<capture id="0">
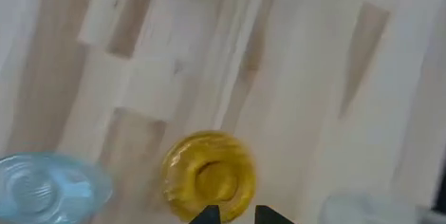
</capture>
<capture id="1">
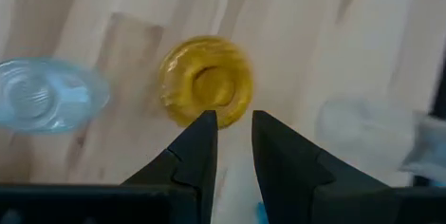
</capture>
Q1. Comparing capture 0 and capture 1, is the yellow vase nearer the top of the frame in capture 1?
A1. yes

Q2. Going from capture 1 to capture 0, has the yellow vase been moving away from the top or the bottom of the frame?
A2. the top

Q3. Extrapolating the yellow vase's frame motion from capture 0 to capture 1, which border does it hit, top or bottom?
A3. top

